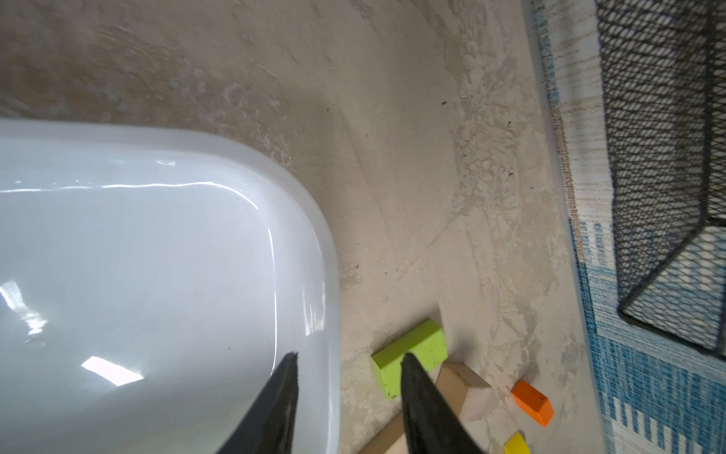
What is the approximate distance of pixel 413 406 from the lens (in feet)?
0.254

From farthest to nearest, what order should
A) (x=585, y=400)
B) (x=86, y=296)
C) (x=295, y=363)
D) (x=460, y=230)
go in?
(x=585, y=400), (x=460, y=230), (x=86, y=296), (x=295, y=363)

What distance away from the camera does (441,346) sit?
20.3cm

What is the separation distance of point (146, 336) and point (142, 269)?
0.110ft

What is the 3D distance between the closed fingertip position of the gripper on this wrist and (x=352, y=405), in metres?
0.128

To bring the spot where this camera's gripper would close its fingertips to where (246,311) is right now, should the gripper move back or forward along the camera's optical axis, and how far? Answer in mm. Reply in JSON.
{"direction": "forward", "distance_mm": 55}

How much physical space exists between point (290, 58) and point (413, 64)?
84 mm

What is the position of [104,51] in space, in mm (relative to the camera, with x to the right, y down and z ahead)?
(-106, -68, 109)

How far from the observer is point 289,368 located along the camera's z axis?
8.4cm

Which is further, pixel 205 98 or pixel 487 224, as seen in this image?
pixel 487 224

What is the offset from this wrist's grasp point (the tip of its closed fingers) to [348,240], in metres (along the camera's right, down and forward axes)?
(-0.002, -0.038, 0.076)

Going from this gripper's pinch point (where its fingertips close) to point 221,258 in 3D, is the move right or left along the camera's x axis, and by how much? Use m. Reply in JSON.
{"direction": "left", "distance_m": 0.071}

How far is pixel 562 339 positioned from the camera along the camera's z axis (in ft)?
1.035

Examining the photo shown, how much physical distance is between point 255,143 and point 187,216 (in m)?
0.050

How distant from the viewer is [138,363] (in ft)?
0.429

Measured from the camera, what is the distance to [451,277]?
21.7cm

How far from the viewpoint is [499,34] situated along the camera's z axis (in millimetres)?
200

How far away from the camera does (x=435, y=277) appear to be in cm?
20.9

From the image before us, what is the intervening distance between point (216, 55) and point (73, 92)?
0.060m

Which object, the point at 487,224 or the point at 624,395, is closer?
the point at 487,224

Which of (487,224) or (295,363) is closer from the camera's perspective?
(295,363)

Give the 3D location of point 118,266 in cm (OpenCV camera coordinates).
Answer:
(-11.2, 2.1, 12.2)

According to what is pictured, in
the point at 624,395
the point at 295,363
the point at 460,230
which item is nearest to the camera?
the point at 295,363

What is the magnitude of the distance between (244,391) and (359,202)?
5.19 inches

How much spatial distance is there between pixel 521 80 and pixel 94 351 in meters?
0.335

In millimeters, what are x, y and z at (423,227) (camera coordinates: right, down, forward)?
(56, 6, 196)

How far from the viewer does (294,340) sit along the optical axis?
165 millimetres
